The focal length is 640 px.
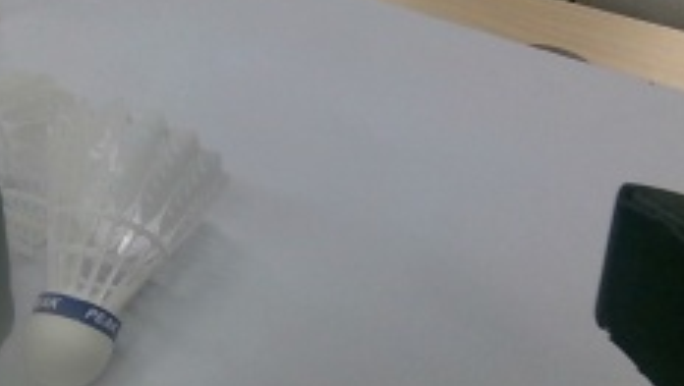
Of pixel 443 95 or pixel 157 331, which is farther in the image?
pixel 443 95

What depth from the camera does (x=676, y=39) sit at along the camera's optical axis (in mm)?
399

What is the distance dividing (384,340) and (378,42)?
0.178 metres

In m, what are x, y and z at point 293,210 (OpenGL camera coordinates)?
(-0.019, -0.007, -0.244)

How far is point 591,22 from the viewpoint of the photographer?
406mm

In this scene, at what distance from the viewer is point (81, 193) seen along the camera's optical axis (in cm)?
18.3

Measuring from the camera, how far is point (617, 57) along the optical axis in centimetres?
38.1

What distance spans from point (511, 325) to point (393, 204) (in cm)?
6.2

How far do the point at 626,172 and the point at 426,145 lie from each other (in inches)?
3.12

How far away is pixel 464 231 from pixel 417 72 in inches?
4.07

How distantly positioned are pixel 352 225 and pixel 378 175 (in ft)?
0.101

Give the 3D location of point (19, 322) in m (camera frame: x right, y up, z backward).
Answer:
(-0.104, -0.042, -0.196)

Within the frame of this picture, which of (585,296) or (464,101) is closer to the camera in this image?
(585,296)

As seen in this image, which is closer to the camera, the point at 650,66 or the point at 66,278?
the point at 66,278

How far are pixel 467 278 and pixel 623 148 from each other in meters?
0.106

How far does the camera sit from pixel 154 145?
18.6 cm

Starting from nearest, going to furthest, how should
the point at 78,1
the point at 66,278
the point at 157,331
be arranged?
the point at 66,278 → the point at 157,331 → the point at 78,1

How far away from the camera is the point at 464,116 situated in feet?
0.967

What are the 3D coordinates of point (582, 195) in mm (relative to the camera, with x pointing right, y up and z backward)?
(91, -1, -264)

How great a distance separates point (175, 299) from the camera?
0.210 m

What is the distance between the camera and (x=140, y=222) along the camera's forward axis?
0.610ft

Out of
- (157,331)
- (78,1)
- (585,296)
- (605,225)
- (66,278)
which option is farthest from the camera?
(78,1)

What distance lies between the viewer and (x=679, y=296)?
8.7 centimetres
